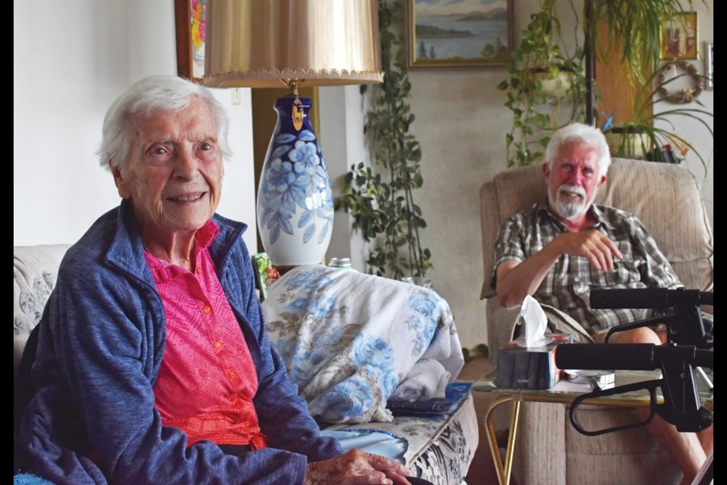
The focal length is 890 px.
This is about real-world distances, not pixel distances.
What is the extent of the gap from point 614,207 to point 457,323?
1.54 m

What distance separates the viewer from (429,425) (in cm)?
188

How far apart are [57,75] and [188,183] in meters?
0.64

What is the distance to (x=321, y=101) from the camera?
3.95 metres

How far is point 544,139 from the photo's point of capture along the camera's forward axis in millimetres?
4047

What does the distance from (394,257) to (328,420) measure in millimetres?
2514

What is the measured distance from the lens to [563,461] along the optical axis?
2463 millimetres

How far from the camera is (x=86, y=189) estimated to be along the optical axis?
80.0 inches

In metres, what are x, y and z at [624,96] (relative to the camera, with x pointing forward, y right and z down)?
(4.19, 1.23, -0.69)

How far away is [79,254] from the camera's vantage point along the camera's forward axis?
132 cm

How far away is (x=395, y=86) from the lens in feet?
14.1

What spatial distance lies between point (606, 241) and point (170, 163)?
1.50m

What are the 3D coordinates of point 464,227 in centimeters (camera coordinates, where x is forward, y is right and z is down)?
(444, 50, -7)

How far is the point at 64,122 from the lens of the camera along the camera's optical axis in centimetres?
193

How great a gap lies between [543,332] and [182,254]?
0.92m

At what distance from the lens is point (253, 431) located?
60.8 inches

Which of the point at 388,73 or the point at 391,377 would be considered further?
the point at 388,73

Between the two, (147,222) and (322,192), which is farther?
(322,192)

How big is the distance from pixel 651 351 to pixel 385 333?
0.95 meters

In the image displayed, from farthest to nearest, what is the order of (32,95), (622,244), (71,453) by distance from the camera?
(622,244)
(32,95)
(71,453)

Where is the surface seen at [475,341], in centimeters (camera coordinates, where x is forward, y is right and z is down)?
(450, 57, 50)

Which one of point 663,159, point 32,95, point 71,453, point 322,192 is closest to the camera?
point 71,453
